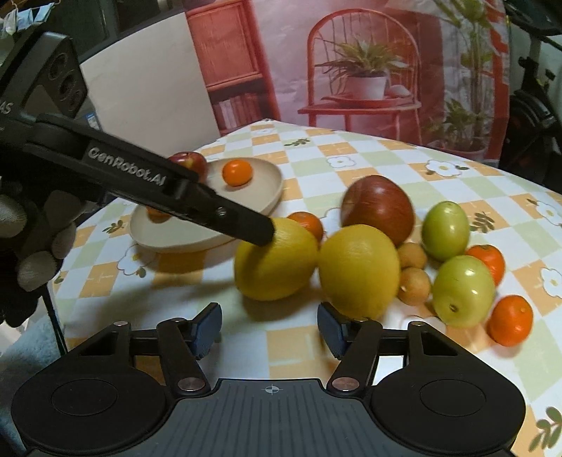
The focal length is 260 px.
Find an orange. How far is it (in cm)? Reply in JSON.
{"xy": [237, 172], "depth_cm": 33.1}
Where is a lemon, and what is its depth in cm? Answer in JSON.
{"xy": [272, 272], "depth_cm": 16.7}
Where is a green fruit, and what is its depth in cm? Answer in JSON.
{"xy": [463, 289], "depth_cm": 12.6}
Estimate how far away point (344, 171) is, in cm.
33.9
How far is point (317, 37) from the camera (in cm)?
62.0
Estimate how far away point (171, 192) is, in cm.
10.4
